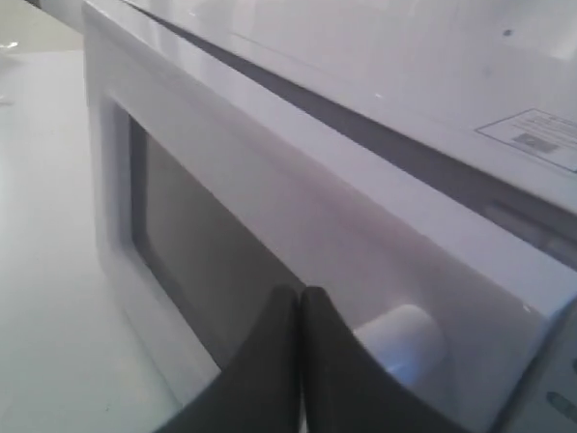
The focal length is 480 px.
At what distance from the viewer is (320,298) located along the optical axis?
0.11 metres

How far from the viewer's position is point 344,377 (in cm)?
7.9

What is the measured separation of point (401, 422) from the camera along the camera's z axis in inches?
2.61

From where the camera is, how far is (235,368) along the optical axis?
8.1 centimetres

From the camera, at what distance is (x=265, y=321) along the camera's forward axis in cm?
9.7

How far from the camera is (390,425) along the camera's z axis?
0.215 ft

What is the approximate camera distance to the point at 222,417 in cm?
6.6

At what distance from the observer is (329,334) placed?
3.66 inches
